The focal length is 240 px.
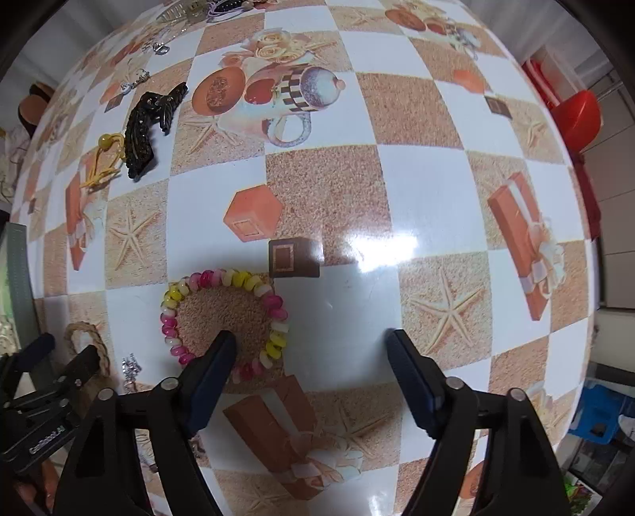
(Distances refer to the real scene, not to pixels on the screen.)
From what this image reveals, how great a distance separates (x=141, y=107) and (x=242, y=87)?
0.079 metres

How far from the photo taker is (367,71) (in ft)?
0.418

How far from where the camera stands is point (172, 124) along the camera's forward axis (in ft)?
0.432

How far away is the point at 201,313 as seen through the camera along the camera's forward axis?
0.409 feet

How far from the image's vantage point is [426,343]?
4.70 inches

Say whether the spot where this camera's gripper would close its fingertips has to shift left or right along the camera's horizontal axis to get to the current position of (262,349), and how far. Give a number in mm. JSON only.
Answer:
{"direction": "left", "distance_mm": 27}

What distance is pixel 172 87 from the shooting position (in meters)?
0.134

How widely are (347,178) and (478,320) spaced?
4.42 inches

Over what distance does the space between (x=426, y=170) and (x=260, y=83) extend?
12.5 centimetres

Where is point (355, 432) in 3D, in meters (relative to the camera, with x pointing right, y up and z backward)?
(0.026, -0.094, -0.118)

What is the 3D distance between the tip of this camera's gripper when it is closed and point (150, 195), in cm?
13.7

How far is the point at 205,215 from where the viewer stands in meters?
0.127

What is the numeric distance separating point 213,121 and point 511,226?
0.683 ft

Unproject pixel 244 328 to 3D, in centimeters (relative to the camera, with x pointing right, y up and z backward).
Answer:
(-3.5, -3.0, -12.3)

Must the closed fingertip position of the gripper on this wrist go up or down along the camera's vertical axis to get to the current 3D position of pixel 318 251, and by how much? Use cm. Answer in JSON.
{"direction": "up", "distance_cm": 4.7}

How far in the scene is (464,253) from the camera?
120 millimetres

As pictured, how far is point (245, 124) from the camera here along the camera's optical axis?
5.07 inches

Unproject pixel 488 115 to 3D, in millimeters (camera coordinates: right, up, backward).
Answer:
(138, 120, -122)

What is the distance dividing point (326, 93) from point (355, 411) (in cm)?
19.4

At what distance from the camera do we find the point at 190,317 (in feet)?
0.410

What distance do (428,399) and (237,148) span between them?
15.5cm

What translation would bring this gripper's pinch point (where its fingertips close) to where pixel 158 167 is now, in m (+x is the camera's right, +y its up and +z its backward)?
(-0.104, 0.106, -0.001)
